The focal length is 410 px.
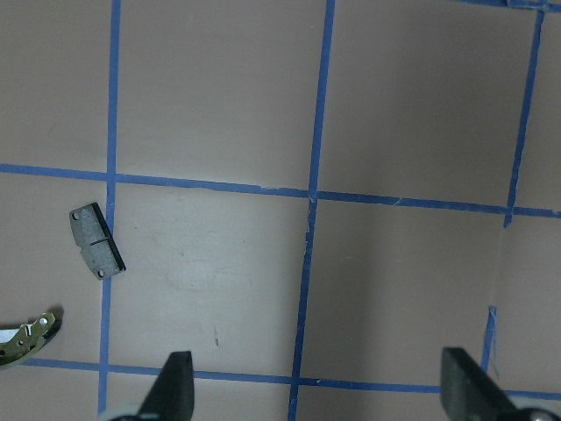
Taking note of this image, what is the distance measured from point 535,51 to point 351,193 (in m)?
0.271

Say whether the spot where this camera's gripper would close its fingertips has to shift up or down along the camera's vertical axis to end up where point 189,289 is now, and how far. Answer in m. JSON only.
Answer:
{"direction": "down", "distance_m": 0.038}

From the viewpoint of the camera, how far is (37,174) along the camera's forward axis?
18.72 inches

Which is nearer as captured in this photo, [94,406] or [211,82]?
[211,82]

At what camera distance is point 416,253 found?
0.501 metres

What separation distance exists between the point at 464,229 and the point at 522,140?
126mm

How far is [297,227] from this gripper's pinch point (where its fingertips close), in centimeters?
33.4

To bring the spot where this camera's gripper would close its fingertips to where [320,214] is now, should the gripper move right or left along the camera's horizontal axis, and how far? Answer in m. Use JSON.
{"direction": "right", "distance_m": 0.033}

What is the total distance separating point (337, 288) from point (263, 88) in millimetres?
256

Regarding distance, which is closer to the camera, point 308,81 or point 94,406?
point 308,81

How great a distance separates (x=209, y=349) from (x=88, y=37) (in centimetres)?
39.3

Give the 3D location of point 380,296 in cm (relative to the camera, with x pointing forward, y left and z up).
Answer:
(50.6, -12.2, -10.4)

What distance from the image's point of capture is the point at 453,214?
0.496 m

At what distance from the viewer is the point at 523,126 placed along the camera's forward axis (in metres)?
0.485

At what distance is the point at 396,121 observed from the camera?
480 millimetres

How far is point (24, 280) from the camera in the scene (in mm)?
490

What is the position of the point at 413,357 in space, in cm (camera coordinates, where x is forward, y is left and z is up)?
(51.7, -16.6, -18.5)

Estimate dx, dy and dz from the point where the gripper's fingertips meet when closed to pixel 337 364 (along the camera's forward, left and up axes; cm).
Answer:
(35.5, -5.6, -13.5)

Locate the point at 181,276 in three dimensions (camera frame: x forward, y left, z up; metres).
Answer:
(0.495, 0.123, -0.079)

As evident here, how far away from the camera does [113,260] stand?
18.94 inches

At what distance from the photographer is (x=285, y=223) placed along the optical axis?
49.1 cm

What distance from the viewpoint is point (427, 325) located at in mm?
512

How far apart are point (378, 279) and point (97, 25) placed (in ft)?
1.448

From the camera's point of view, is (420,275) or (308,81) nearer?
(308,81)

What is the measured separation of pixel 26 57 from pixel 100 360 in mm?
369
